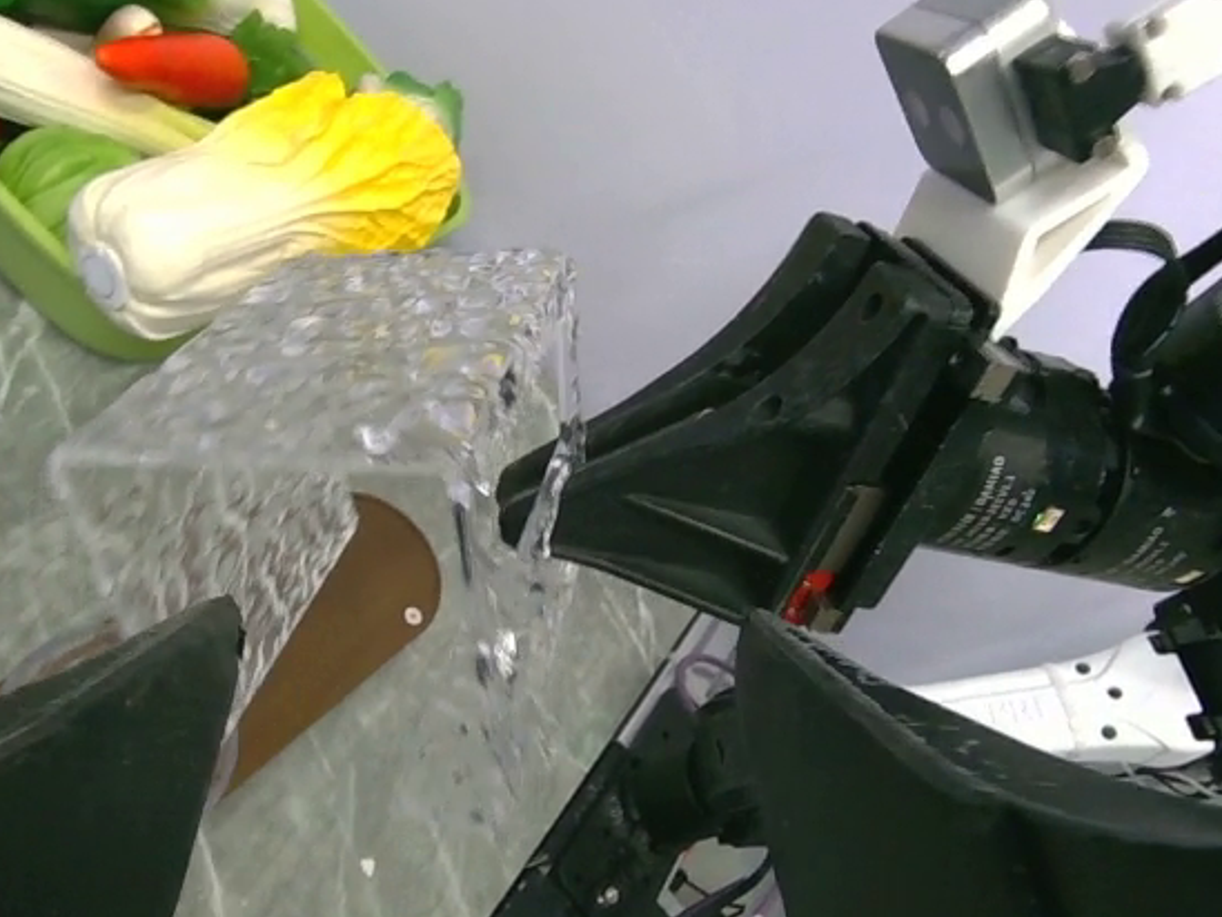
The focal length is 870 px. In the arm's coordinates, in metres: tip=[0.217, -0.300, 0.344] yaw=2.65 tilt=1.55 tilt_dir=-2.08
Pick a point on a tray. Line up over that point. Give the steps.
Tray: pixel (1, 228)
Where the gripper would land: (470, 636)
Offset right in the image ~ -0.137 m
Offset up in the image ~ 0.311 m
Image right, in the arm's axes = (cos(yaw), sin(yaw)) = (cos(2.65), sin(2.65)) = (-0.882, 0.472)
Image up, in the arm's axes = (-sin(yaw), cos(yaw)) = (-0.472, -0.882)
Move = offset right * image right + offset up * image up = -0.137 * (-0.882, 0.472) + 0.311 * (-0.472, -0.882) = (-0.026, -0.339) m
Target = tip + move = (0.217, -0.300) + (-0.026, -0.339) = (0.191, -0.639) m
Distance to move = sqrt((-0.026)**2 + (-0.339)**2) = 0.340 m
Lined up before moving (within 0.02 m)? 0.340 >= 0.02, so no
